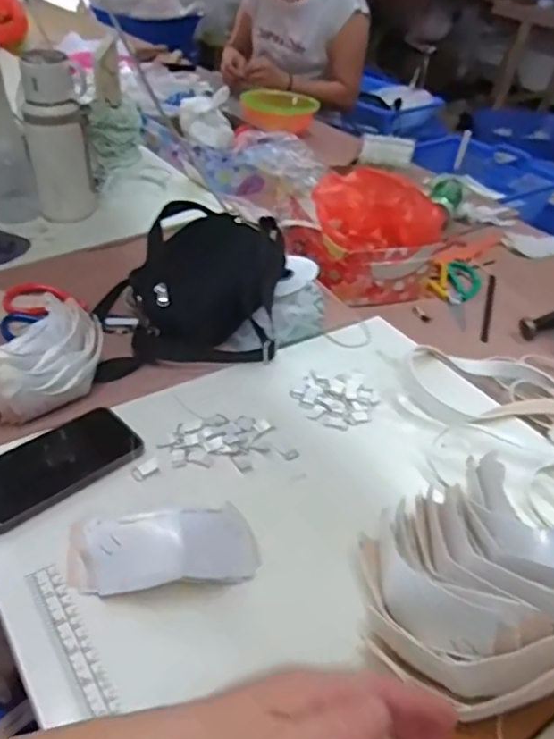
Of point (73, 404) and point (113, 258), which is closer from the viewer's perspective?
point (73, 404)

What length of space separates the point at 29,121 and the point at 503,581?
773mm

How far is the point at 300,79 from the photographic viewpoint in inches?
68.33

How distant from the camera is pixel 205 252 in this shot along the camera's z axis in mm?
789

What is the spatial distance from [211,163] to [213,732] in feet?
3.542

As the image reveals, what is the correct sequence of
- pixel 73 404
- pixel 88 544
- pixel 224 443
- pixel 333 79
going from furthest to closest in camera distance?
pixel 333 79 → pixel 73 404 → pixel 224 443 → pixel 88 544

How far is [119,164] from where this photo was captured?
107.7cm

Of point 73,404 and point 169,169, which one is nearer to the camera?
point 73,404

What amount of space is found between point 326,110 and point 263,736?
182.8cm

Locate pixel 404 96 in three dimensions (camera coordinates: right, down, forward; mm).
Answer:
(447, -966, 2207)

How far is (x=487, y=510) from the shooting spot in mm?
486

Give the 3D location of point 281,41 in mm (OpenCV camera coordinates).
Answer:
(10, -922, 1736)

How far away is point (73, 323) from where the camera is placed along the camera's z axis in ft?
2.178

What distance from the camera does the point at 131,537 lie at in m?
0.459

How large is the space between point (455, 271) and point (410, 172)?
36.0 cm

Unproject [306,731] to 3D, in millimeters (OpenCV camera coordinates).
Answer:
(13, 164, 278)

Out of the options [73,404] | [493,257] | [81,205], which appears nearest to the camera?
[73,404]

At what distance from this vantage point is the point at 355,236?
0.936 meters

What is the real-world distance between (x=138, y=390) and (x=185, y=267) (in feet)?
0.650

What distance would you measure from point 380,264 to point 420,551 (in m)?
0.553

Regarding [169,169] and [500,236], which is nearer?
[169,169]

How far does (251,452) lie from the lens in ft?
1.945

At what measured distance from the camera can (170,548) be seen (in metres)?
0.458
